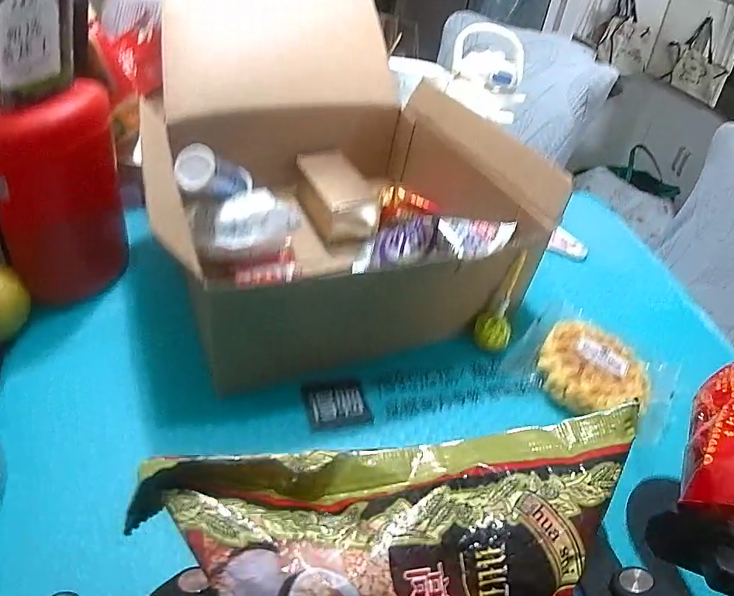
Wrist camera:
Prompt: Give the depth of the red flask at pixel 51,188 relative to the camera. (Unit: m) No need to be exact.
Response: ~0.26 m

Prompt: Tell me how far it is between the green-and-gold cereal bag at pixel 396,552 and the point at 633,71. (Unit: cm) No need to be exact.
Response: ~244 cm

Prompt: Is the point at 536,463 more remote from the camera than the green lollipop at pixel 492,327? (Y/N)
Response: N

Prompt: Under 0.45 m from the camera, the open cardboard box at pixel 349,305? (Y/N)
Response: Y

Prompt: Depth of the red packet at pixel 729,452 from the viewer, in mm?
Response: ~92 mm

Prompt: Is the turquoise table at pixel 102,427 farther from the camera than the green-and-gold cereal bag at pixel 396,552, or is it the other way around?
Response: The turquoise table

